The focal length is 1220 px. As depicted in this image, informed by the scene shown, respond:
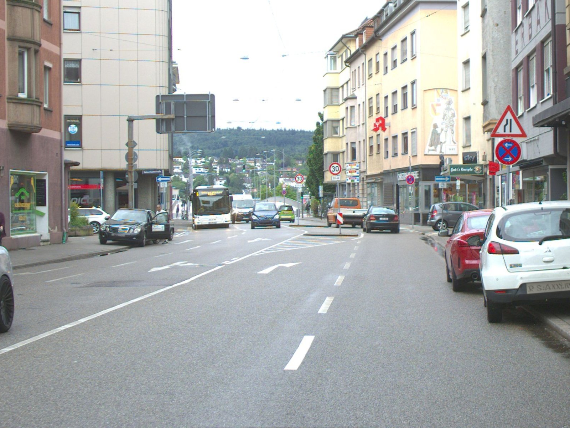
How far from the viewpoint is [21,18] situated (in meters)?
40.3

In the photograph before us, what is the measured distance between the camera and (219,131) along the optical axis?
56.7m

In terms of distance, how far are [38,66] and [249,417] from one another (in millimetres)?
33861

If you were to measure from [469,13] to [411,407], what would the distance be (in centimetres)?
5408

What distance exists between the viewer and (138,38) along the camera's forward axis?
72.4 meters

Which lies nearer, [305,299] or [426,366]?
[426,366]

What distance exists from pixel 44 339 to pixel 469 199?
62.3m

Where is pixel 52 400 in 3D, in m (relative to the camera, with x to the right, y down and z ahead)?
(-1.81, 1.44, 9.50)

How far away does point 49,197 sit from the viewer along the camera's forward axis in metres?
45.0

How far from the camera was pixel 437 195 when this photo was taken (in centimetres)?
7678

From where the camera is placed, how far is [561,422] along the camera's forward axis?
29.0ft

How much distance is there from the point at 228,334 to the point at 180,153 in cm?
6033

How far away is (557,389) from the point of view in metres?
10.6

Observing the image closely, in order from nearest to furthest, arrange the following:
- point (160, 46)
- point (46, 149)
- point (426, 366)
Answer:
point (426, 366) → point (46, 149) → point (160, 46)

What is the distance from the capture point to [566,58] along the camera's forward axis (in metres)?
29.4

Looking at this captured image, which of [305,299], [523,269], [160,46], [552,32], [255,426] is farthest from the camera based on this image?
[160,46]

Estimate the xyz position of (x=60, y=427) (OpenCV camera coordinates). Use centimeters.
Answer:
(-155, 146, 842)

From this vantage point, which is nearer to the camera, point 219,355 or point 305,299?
point 219,355

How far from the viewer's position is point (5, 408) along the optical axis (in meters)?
9.15

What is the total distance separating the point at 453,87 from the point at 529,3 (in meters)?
38.0

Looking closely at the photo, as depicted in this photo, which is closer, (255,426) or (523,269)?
(255,426)

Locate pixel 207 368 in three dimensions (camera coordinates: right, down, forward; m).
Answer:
(-0.73, 1.44, 11.51)

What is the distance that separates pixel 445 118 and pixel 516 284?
203 ft
